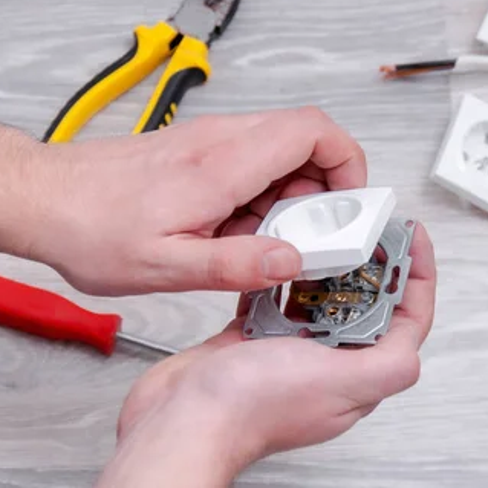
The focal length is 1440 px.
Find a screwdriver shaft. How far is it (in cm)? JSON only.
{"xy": [146, 343], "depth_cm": 74.8}
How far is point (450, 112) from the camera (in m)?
0.82
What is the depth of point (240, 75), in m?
0.82
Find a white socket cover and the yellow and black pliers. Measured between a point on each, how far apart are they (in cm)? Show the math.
White socket cover: pixel (331, 228), depth ≈ 65.7 cm
Yellow and black pliers: pixel (155, 51), depth ≈ 80.1 cm
Offset in the image plane ≈ 14.1 cm
Depth offset = 80.1 − 65.7 = 14.4 cm
Total distance = √(offset in the image plane² + depth offset²) = √(14.1² + 14.4²) = 20.2 cm
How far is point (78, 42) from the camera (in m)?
0.82
